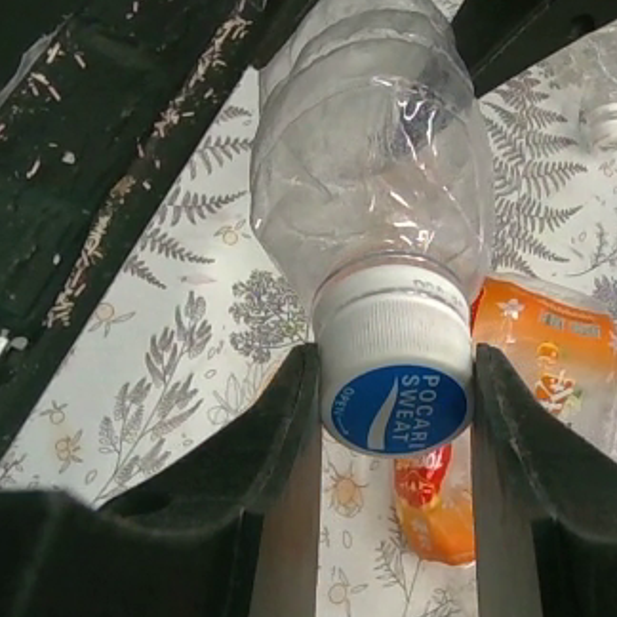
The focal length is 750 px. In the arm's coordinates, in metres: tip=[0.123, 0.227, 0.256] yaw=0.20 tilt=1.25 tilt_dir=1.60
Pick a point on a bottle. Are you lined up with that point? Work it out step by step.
Bottle: at (370, 160)
Where the gripper would land if lowered vertically: (405, 365)
Gap right in the picture ≈ -0.006 m
Gap up in the picture ≈ 0.048 m
Picture right, in the arm's axes = (cos(yaw), sin(yaw)) = (cos(0.20), sin(0.20)) = (0.980, 0.199)
Picture up, in the arm's axes = (-sin(yaw), cos(yaw)) = (-0.199, 0.980)
Move = gap right × picture right + gap up × picture up = -0.006 × (0.980, 0.199) + 0.048 × (-0.199, 0.980) = (-0.015, 0.046) m
New position = tip + move = (0.123, 0.227) + (-0.015, 0.046) = (0.108, 0.273) m
Distance to move = √((-0.015)² + 0.046²) = 0.048 m
Lined up (within 0.02 m)? 0.048 ≥ 0.02, so no
